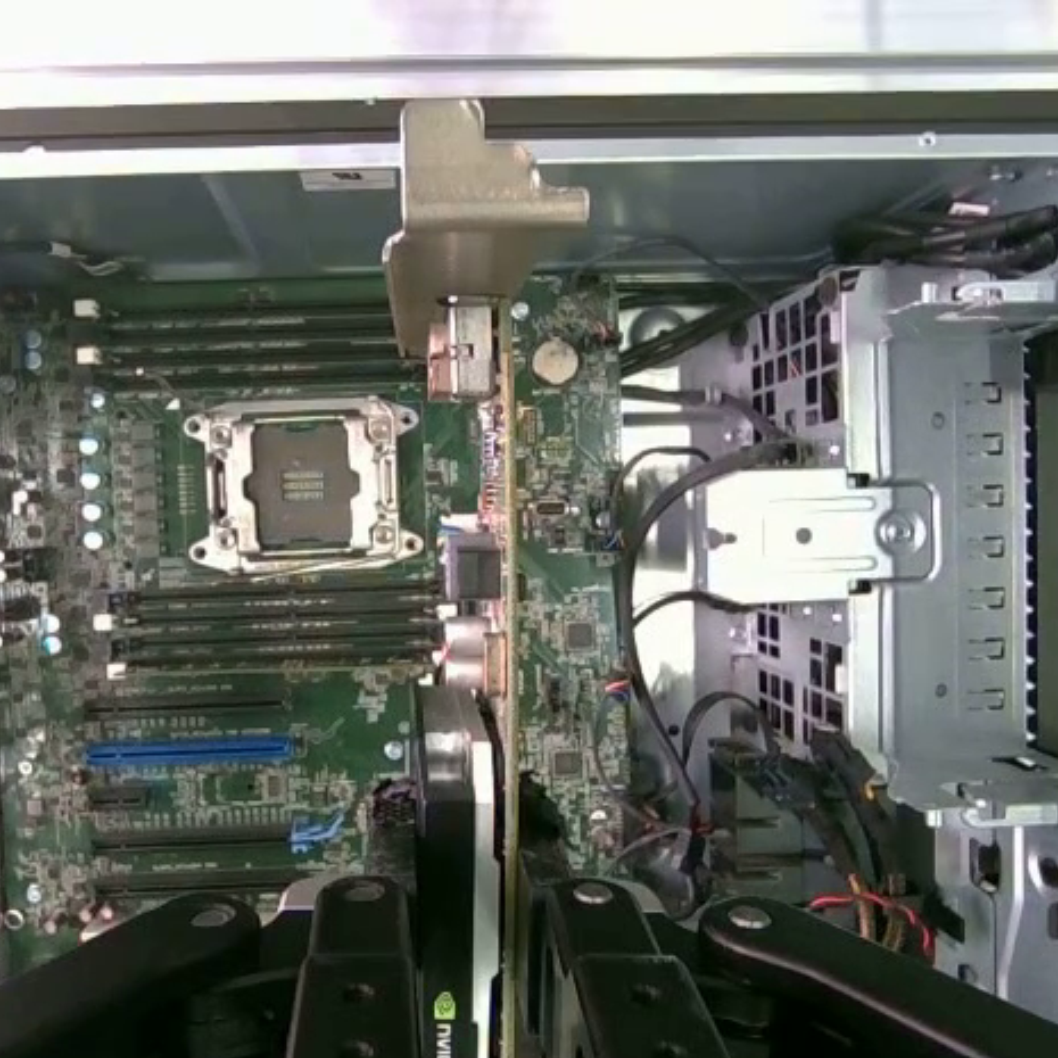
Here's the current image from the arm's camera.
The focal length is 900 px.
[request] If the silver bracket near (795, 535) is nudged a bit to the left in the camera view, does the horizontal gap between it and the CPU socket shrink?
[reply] yes
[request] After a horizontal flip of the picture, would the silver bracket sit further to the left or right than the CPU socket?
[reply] left
